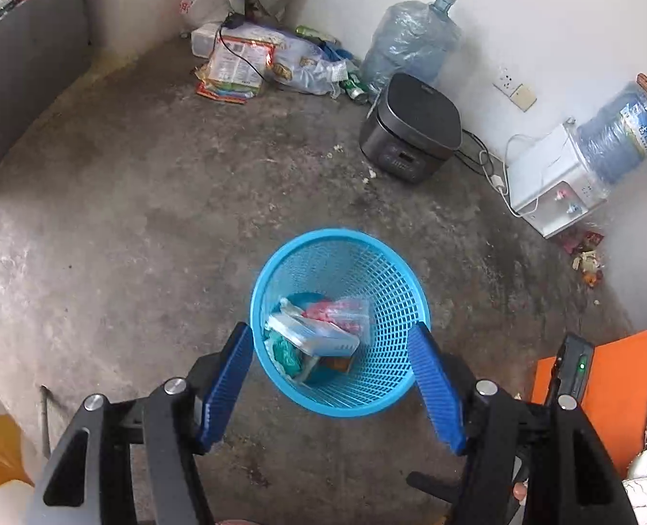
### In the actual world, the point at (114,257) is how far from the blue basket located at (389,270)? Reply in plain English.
That's roughly 20.5in.

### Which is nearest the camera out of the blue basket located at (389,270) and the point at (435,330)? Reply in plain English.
The blue basket located at (389,270) is in front.

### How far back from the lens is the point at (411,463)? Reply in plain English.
Roughly 21.1in from the viewpoint.

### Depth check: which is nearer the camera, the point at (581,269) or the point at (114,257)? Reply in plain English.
The point at (114,257) is closer to the camera.

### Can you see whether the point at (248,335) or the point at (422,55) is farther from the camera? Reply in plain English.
It would be the point at (422,55).

